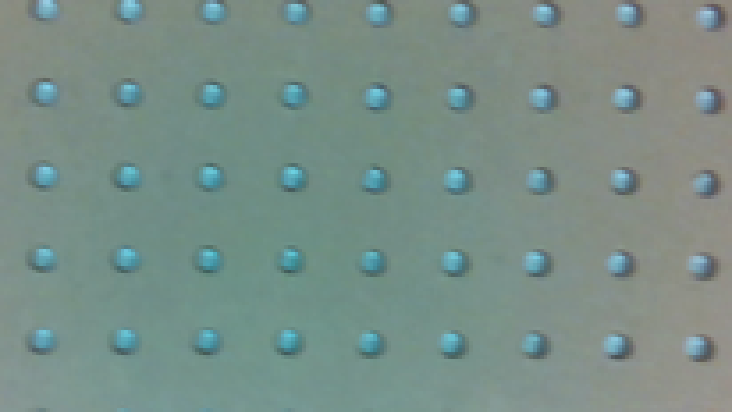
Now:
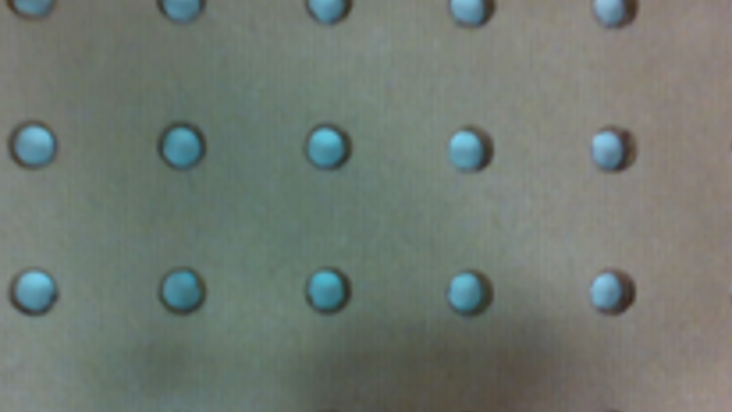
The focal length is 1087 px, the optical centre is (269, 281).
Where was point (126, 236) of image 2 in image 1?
out of view
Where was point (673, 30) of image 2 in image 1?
out of view
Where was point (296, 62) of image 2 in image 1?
out of view
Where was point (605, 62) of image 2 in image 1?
out of view
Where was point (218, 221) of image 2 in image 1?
out of view
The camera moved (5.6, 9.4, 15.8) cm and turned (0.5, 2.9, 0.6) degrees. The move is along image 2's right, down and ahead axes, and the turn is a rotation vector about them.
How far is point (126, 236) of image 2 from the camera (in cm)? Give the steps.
Match in image 1: out of view, so can't triangulate
Estimated depth ≈ 17.7 cm
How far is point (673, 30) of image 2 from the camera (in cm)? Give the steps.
Match in image 1: out of view, so can't triangulate
Estimated depth ≈ 18.3 cm
